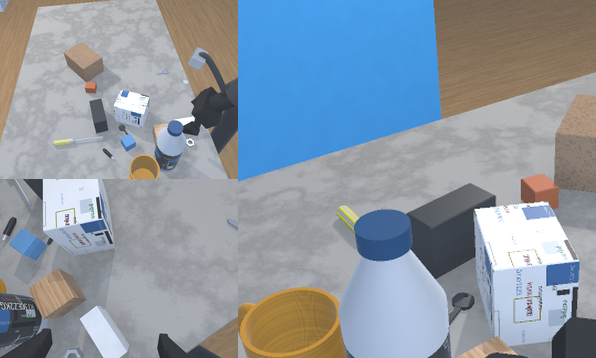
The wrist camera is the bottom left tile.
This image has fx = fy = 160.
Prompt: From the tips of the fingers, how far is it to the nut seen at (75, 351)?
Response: 6.5 centimeters

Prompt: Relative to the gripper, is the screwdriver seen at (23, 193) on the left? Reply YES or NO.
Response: YES

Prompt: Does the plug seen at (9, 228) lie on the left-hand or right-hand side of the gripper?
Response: left

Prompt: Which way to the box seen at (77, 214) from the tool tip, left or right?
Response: left

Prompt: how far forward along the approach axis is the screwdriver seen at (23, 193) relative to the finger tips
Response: 17.3 centimeters

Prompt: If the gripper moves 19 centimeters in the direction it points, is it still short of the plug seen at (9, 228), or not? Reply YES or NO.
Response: NO

